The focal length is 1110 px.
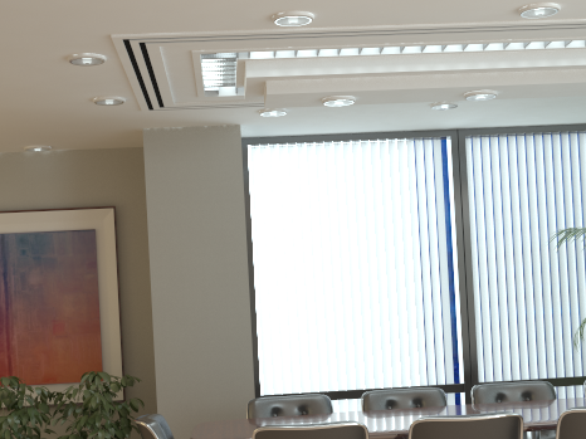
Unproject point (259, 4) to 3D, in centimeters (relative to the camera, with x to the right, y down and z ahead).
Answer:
(-17, -109, 574)

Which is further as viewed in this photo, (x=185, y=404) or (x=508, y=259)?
(x=508, y=259)

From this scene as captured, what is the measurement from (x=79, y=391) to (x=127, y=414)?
46 centimetres

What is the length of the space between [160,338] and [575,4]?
444 centimetres

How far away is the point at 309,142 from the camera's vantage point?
388 inches

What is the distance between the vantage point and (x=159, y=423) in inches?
283

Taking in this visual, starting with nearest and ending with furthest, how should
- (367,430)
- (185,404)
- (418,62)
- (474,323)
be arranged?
(367,430) → (418,62) → (185,404) → (474,323)

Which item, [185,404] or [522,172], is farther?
[522,172]

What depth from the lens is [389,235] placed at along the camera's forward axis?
991 cm

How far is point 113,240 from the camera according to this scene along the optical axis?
32.4 ft

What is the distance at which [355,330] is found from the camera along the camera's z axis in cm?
980

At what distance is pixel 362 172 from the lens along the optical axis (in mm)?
9933

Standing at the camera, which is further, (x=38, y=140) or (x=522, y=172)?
(x=522, y=172)

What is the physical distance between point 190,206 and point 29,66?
2.52m

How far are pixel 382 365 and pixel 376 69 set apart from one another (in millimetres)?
3577

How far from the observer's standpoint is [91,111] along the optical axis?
326 inches

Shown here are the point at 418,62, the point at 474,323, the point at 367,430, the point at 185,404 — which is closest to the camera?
the point at 367,430

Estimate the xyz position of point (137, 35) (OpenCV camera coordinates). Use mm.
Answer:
(-849, -999, 6187)

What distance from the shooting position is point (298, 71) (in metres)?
6.97

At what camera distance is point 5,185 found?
9917 mm

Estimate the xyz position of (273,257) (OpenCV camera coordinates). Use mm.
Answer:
(-172, 338, 9845)

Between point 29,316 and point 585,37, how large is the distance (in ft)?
17.9

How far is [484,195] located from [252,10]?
464 centimetres
